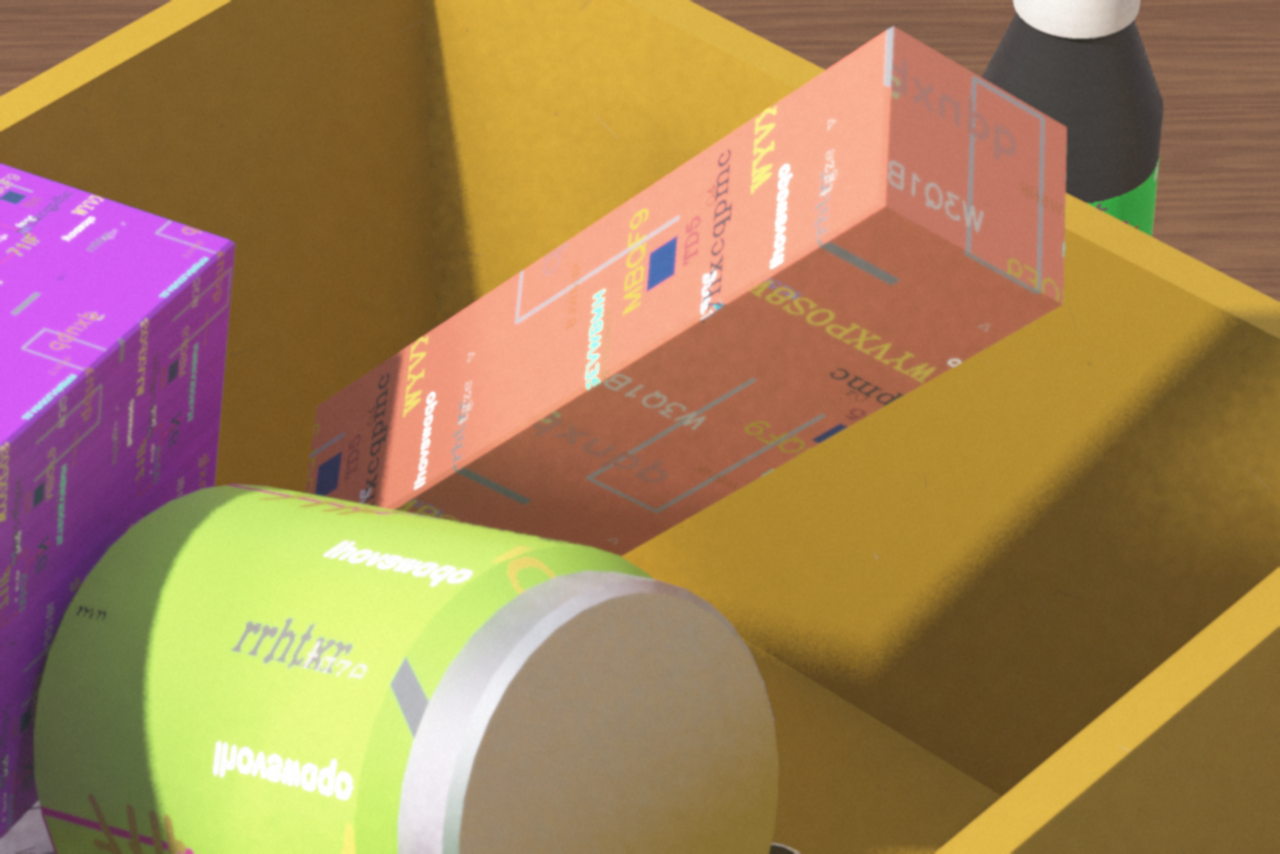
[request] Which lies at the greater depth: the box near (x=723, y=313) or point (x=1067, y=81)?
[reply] Point (x=1067, y=81)
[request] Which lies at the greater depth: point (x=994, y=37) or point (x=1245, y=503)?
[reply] Point (x=994, y=37)
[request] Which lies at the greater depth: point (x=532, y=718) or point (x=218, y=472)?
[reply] Point (x=218, y=472)
